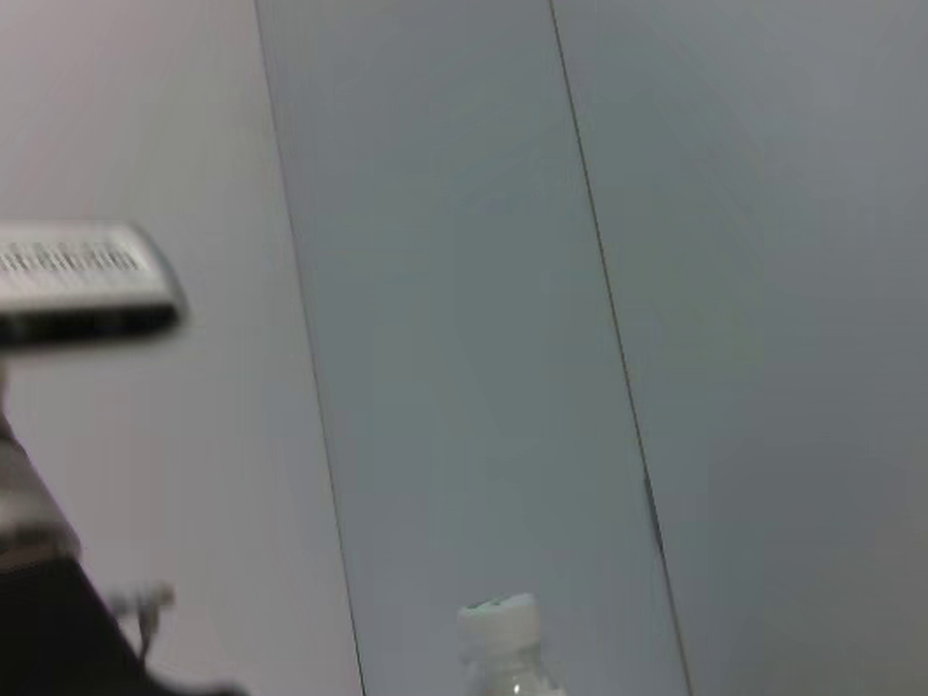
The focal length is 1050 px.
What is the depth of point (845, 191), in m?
0.574
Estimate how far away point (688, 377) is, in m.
0.659
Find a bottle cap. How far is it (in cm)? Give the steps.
Location: (496, 628)
Endpoints: (459, 635), (538, 619)
Size in the image = sqrt((538 - 459)^2 + (635 - 619)^2) = 81 px
Actual size ≈ 3.1 cm
Depth = focal length * actual size / size in the image = 1050 * 3.1 / 81 = 40.2 cm
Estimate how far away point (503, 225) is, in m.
0.777
